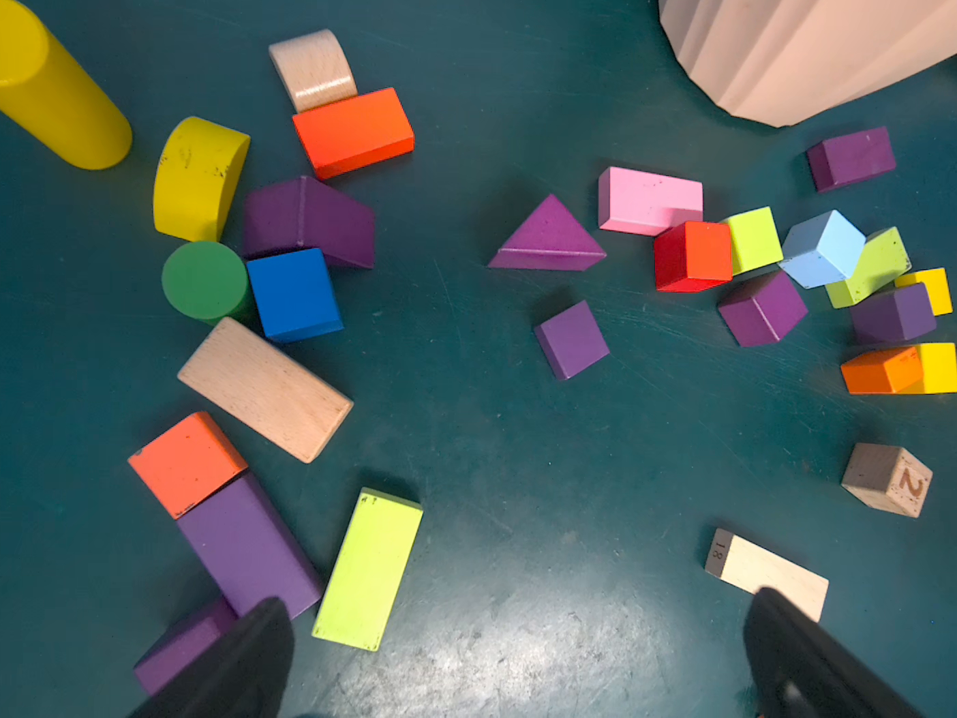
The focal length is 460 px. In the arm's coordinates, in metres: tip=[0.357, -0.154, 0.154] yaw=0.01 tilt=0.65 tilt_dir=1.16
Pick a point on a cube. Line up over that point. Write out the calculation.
Cube: at (290, 279)
Going straight down, the gripper lands at: (432, 486)
Error right in the picture ~ -0.063 m
Error up in the picture ~ 0.086 m
Picture right, in the arm's axes = (cos(yaw), sin(yaw)) = (cos(0.01), sin(0.01)) = (1.000, 0.010)
Picture up, in the arm's axes = (-sin(yaw), cos(yaw)) = (-0.010, 1.000)
Move = error right * picture right + error up * picture up = -0.063 * (1.000, 0.010) + 0.086 * (-0.010, 1.000) = (-0.064, 0.085) m
New position = tip + move = (0.357, -0.154) + (-0.064, 0.085) = (0.293, -0.069) m
Distance to move = sqrt((-0.064)**2 + 0.085**2) = 0.106 m
Lined up to begin with (within 0.02 m)? 0.106 >= 0.02, so no
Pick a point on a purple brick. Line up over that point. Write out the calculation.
Purple brick: at (249, 551)
Going straight down, the gripper lands at: (432, 486)
Error right in the picture ~ -0.076 m
Error up in the picture ~ -0.018 m
Picture right, in the arm's axes = (cos(yaw), sin(yaw)) = (cos(0.01), sin(0.01)) = (1.000, 0.010)
Picture up, in the arm's axes = (-sin(yaw), cos(yaw)) = (-0.010, 1.000)
Move = error right * picture right + error up * picture up = -0.076 * (1.000, 0.010) + (-0.018) * (-0.010, 1.000) = (-0.076, -0.019) m
New position = tip + move = (0.357, -0.154) + (-0.076, -0.019) = (0.281, -0.173) m
Distance to move = sqrt((-0.076)**2 + (-0.019)**2) = 0.078 m
Lined up to begin with (within 0.02 m)? 0.078 >= 0.02, so no
